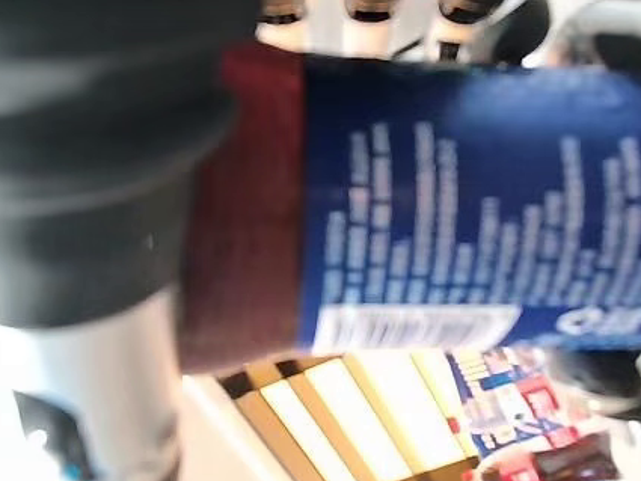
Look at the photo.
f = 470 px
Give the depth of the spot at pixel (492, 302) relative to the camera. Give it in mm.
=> 89
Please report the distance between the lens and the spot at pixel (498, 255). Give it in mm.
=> 85
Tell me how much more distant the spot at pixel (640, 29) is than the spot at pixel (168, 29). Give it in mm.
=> 48
